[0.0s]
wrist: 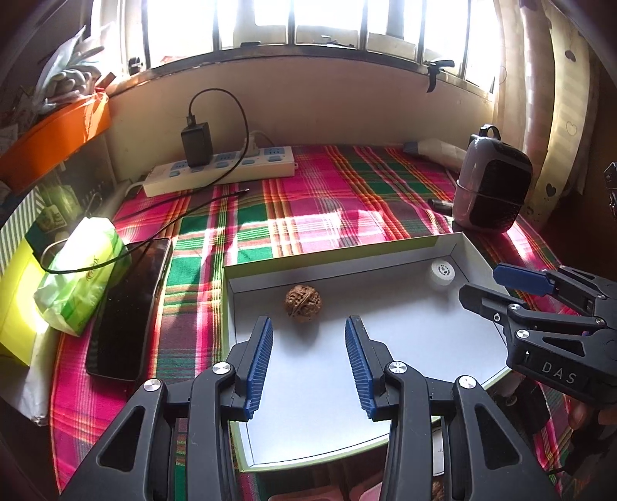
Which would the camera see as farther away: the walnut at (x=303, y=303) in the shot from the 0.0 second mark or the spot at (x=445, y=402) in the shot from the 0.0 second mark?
The walnut at (x=303, y=303) in the shot from the 0.0 second mark
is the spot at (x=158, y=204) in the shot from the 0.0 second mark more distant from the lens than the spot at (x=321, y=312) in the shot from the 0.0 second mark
Yep
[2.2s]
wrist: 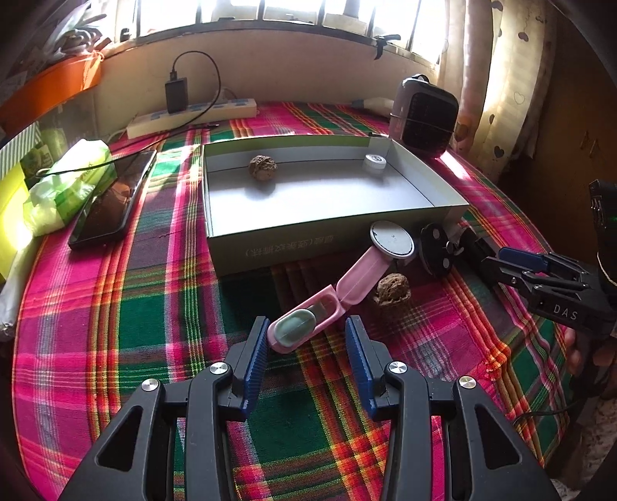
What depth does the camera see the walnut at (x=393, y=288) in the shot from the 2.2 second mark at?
About 132 millimeters
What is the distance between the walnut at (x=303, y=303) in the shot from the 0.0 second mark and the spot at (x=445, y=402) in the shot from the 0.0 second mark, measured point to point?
About 120 millimeters
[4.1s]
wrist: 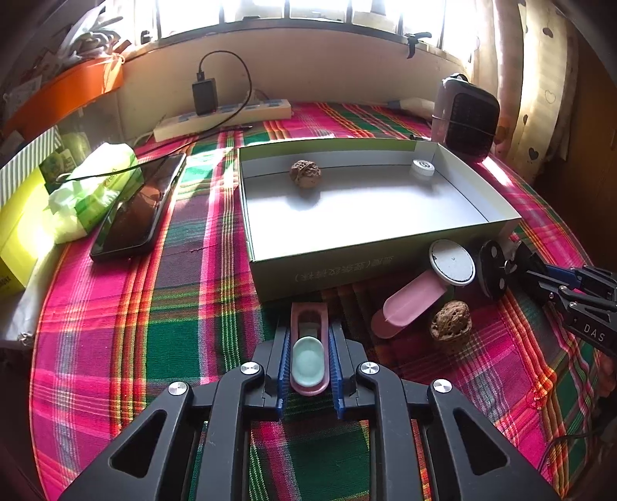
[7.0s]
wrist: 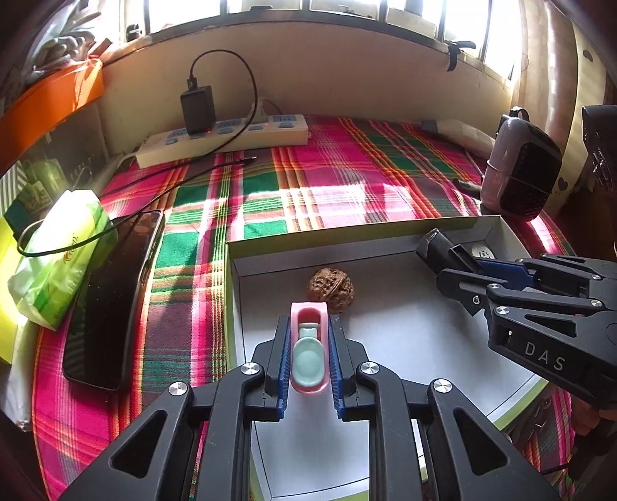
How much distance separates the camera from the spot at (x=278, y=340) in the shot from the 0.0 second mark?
About 171 millimeters
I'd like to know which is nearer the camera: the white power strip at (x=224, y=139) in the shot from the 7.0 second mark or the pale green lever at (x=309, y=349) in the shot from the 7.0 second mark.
The pale green lever
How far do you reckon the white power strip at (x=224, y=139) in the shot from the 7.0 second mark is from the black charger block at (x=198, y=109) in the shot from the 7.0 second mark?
About 61 millimeters
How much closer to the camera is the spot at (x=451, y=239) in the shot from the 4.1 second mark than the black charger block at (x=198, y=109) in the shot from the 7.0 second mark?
104 millimeters
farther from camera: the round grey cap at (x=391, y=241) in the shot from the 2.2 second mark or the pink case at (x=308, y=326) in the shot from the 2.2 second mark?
The round grey cap
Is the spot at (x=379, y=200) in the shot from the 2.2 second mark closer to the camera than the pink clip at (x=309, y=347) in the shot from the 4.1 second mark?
Nope
